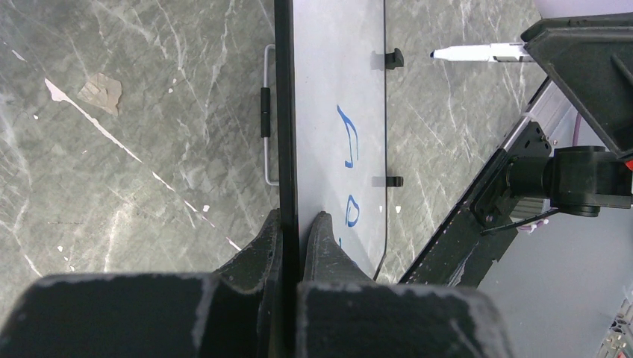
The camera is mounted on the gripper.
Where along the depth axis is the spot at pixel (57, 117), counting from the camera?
Close to 27.7 centimeters.
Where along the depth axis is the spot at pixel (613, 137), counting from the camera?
Close to 17.3 centimeters.
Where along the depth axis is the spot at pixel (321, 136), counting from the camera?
Close to 14.7 centimeters.
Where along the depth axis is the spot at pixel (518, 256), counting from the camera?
Close to 53.2 centimeters.
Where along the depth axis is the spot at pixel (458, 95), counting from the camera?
Close to 46.7 centimeters.
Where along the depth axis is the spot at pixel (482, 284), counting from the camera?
Close to 49.9 centimeters.
